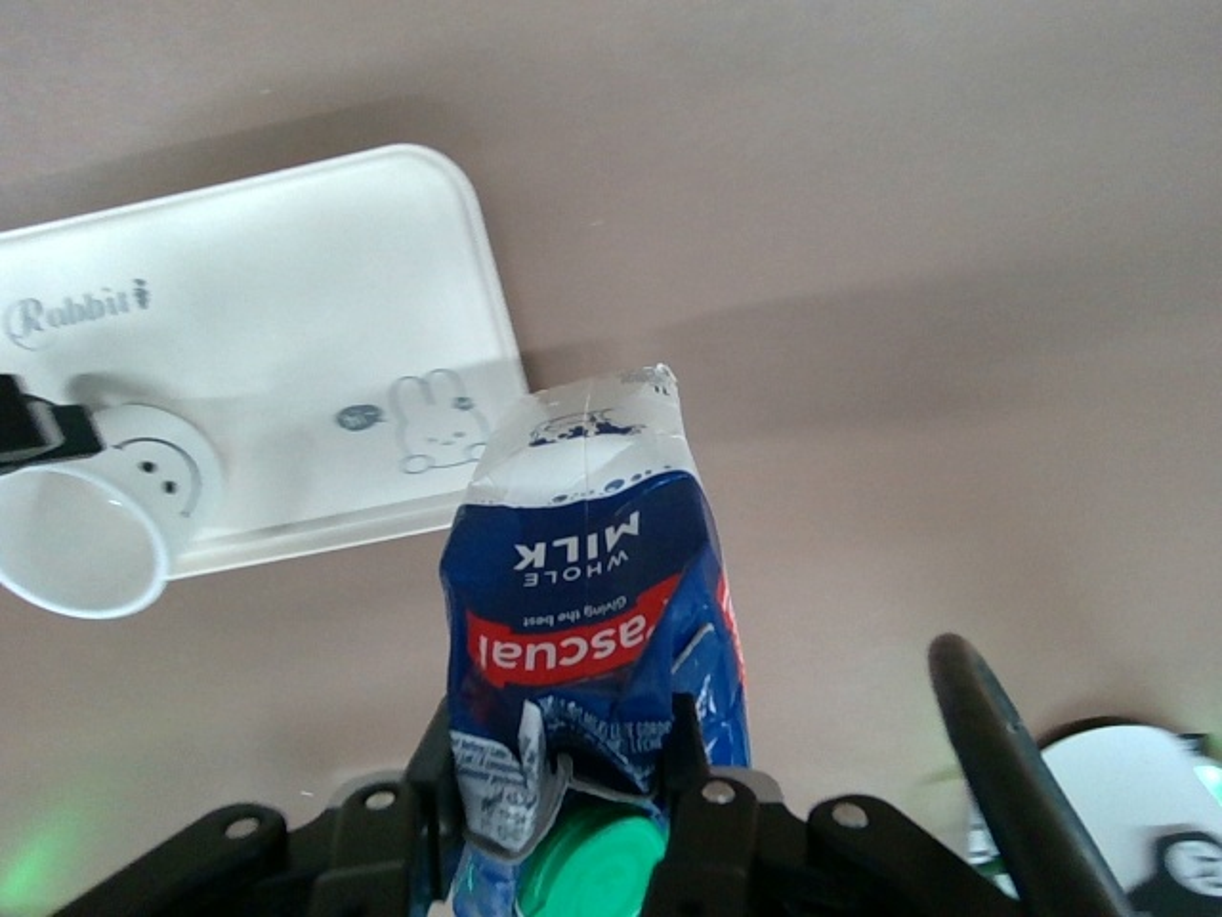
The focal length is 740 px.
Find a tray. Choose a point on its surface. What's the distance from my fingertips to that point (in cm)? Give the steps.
Where the fingertips would meet: pixel (566, 730), depth: about 16.4 cm
Tray: pixel (287, 285), depth: about 40.1 cm
Forward = object depth - fingertip depth = 40.1 - 16.4 = 23.7 cm
Right of the fingertips: about -16.8 cm
Down from the fingertips: about -15.6 cm
Straight-line distance = sqrt(forward^2 + right^2 + down^2) = sqrt(23.7^2 + (-16.8)^2 + (-15.6)^2) = 33.0 cm
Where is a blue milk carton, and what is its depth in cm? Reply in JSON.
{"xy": [592, 612], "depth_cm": 13.6}
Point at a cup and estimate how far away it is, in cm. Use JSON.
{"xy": [88, 526], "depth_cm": 40.6}
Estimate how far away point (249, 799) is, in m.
0.605
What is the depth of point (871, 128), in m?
0.379
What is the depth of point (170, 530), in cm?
38.5
